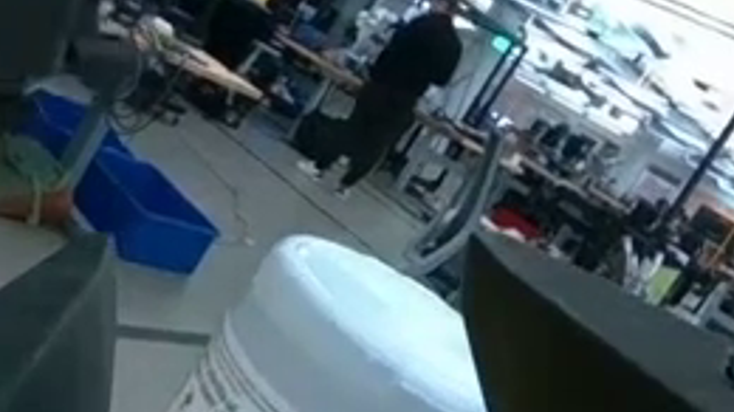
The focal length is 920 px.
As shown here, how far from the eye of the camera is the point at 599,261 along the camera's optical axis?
114.48 inches

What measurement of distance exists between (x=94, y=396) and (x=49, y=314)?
1.6 centimetres

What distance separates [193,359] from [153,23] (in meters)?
1.096

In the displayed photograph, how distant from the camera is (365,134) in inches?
200.16

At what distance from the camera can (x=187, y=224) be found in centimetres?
330.2

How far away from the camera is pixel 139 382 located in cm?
254.4

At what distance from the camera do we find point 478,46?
5098 millimetres

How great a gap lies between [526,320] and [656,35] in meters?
5.059

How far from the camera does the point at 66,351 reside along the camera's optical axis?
0.078 metres

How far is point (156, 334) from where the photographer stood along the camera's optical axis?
2853 millimetres

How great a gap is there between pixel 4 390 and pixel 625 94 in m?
5.070

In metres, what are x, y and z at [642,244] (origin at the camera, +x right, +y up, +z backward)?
(0.774, -0.101, -2.846)

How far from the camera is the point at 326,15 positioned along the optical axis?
5101 mm

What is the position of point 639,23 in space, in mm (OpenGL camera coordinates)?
(1356, 940, -4889)

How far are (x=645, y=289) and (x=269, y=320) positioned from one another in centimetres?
270.5

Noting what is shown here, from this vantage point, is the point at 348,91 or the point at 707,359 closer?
the point at 707,359

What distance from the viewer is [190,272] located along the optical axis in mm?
3461

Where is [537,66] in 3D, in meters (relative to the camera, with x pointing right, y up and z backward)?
(0.870, 0.746, -4.988)

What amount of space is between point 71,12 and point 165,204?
3.186 meters
